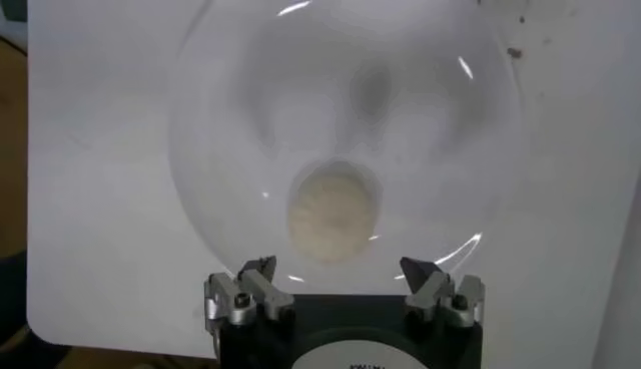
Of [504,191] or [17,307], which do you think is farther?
[17,307]

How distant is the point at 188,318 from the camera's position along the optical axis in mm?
340

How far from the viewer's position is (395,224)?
0.326m

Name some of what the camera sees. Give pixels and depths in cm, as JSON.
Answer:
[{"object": "bun", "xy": [332, 217], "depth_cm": 31.2}]

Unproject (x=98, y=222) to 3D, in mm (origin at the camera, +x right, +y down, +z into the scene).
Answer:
(-224, 36, 323)

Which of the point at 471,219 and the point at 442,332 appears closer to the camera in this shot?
the point at 442,332

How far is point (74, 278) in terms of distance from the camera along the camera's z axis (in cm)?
33.0

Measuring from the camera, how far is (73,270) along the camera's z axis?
1.080 feet

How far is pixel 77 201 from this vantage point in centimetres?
32.0

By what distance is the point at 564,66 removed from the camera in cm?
31.1

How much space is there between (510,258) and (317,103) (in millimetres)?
252

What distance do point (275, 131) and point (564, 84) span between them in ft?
0.922

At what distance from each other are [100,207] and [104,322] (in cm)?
12.2

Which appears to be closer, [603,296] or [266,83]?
[266,83]

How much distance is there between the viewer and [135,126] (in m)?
0.311

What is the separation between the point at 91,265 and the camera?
329mm

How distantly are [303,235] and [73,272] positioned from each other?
0.238 m

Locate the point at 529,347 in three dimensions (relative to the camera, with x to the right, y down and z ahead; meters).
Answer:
(0.224, 0.176, 0.355)
